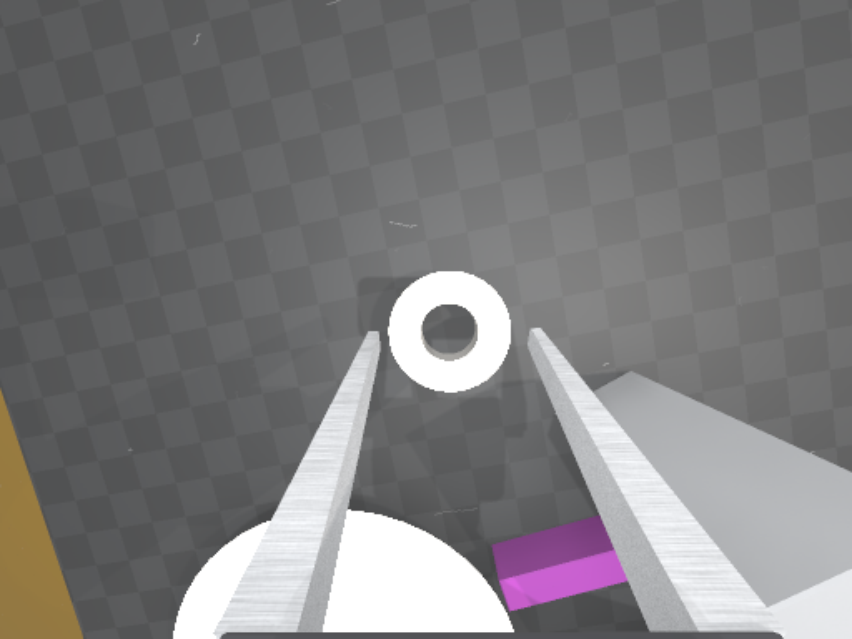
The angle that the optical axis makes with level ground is 83 degrees.
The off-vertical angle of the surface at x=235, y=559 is 60 degrees.
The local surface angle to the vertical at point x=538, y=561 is 1 degree.
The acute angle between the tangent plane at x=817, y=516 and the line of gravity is 0 degrees.
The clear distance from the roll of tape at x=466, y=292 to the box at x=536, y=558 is 10.9 cm.
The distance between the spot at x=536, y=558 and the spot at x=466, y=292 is 16.0 cm.
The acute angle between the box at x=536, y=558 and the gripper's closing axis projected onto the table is 17 degrees.
